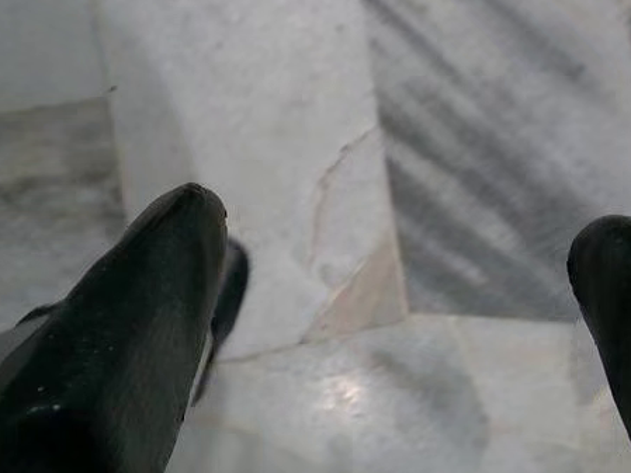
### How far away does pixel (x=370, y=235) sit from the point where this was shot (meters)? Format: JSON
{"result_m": 0.629}

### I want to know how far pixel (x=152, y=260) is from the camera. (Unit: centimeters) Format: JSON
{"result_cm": 7.7}

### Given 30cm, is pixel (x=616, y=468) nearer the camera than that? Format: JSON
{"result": false}

